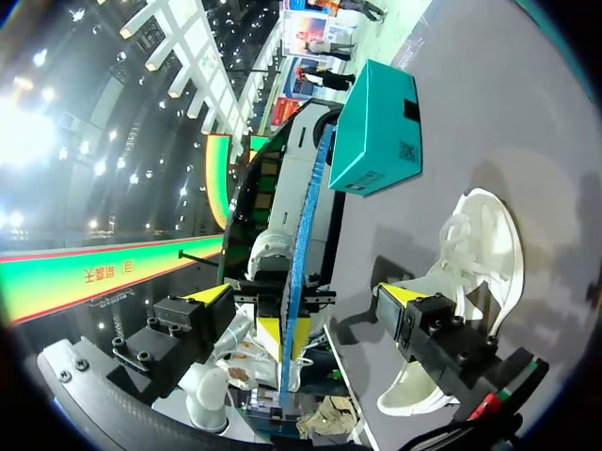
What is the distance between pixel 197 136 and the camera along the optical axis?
18.739 feet

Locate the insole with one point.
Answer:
(301,226)

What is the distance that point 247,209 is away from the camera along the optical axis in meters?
2.661

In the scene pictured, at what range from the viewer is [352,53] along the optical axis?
12.616ft

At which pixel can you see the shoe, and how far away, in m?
(470, 272), 0.141 m

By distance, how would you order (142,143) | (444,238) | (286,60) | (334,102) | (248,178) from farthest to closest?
(286,60) → (142,143) → (334,102) → (248,178) → (444,238)

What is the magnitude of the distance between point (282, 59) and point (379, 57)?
5711mm

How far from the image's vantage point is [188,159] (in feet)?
18.282

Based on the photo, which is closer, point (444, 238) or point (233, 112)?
point (444, 238)

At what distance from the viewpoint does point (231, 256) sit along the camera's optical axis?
262.9cm

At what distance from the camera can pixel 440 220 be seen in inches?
11.51

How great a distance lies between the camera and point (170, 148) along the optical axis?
480.6 cm

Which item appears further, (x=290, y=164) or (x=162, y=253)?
(x=162, y=253)

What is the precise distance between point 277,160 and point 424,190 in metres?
2.550

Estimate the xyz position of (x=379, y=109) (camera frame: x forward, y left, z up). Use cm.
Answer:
(36.4, -15.9, 22.9)

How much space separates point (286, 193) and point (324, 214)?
23.03 inches

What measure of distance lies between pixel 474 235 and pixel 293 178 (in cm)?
260.0

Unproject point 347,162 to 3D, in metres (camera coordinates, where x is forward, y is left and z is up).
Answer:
(0.721, -0.158, 0.204)

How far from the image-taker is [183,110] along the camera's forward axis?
484.6 cm
